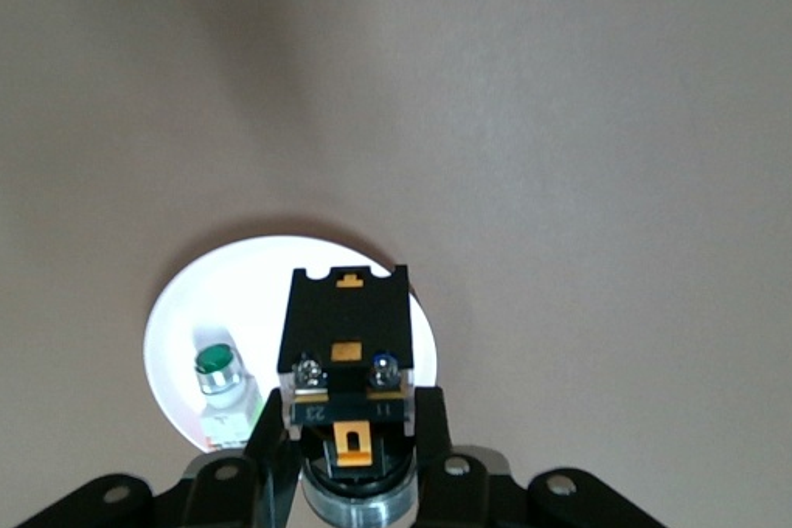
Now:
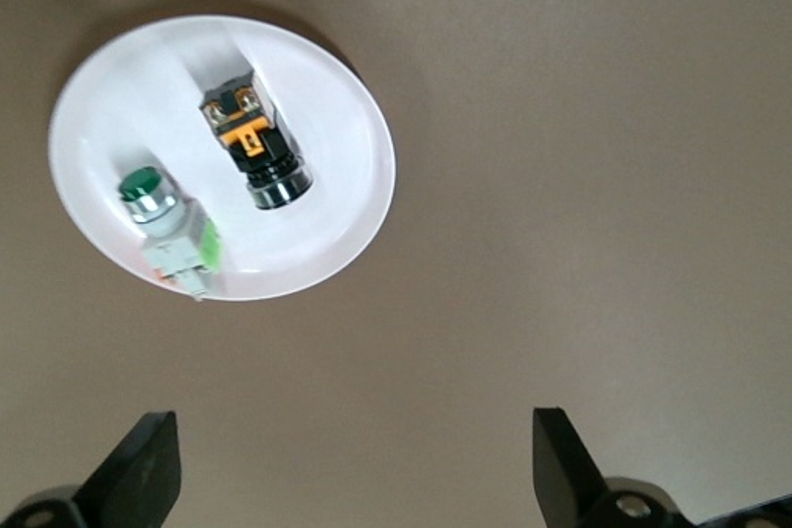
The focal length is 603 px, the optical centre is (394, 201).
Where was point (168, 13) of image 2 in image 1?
[276, 227]
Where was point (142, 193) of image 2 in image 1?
[214, 368]
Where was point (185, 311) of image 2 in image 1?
hidden
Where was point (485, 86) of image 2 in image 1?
[521, 323]
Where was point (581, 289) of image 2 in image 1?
hidden
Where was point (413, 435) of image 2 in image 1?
out of view
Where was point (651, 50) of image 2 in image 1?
[666, 316]
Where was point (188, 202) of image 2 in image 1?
[248, 379]
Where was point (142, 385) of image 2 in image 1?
out of view
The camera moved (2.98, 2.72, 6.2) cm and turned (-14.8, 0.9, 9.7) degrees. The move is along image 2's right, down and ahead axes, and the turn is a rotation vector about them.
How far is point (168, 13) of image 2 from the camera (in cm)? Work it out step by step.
In image 1: (276, 227)
Lens distortion: small
With the camera's turn undone = (276, 227) rotated by (14.8, -0.9, -9.7) degrees = (257, 91)
Parallax in x = 257 - 168 = 89 px
Pixels from centre = 257 - 394 = -137 px
Depth = (focal length * move right - pixels from centre * move ahead) / parallax = (603 * 2.98 - (-137) * 6.2) / 89 = (1796.94 - (-849.4)) / 89 = 2646.34 / 89 = 29.7 cm
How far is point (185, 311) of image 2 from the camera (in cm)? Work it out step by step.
In image 1: hidden, so can't triangulate
Estimated depth: about 40.7 cm
